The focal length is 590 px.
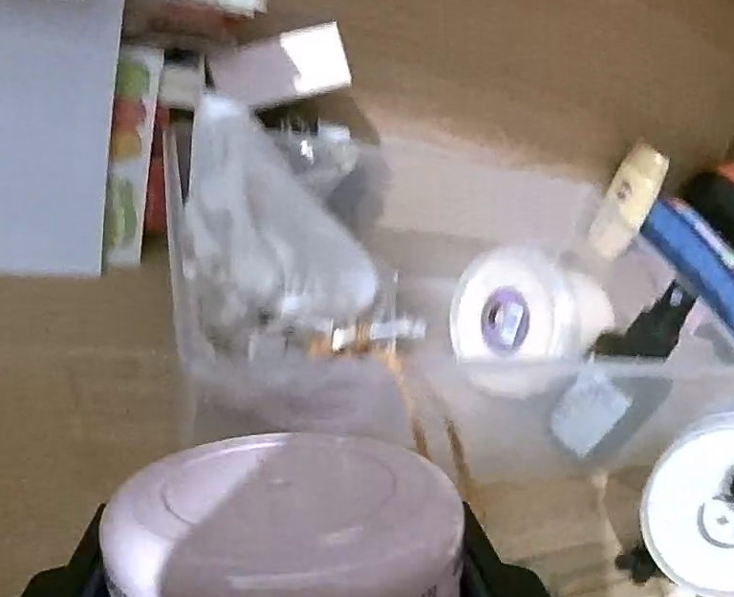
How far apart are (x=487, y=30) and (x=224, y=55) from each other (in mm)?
194

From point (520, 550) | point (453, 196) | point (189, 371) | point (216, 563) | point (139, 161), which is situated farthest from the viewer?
point (453, 196)

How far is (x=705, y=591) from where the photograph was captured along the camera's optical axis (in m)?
0.156

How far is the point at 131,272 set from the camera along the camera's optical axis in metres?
0.267

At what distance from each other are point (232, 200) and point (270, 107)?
13.6cm

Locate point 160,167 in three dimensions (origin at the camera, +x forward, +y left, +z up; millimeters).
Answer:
(253, 93, 61)

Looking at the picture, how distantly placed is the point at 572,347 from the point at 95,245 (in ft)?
0.704

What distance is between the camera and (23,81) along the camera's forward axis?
19.3 centimetres

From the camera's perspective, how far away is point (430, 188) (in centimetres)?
30.5

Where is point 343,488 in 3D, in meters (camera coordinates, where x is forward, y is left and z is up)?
(0.089, 0.003, -0.030)

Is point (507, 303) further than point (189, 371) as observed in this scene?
Yes

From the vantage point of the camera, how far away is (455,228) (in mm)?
328

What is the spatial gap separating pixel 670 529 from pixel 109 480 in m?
0.188

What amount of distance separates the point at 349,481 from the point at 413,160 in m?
0.225

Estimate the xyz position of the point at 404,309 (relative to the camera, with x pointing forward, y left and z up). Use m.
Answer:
(0.308, -0.020, -0.006)

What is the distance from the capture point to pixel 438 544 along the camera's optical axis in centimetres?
7.8

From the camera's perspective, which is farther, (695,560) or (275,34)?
(275,34)

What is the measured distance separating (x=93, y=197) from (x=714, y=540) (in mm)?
274

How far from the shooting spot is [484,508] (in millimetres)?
216

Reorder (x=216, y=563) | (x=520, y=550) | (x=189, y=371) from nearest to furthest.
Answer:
1. (x=216, y=563)
2. (x=189, y=371)
3. (x=520, y=550)

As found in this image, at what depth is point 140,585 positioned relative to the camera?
0.068m

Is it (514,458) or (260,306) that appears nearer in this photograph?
(260,306)

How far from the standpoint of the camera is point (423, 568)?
72 mm
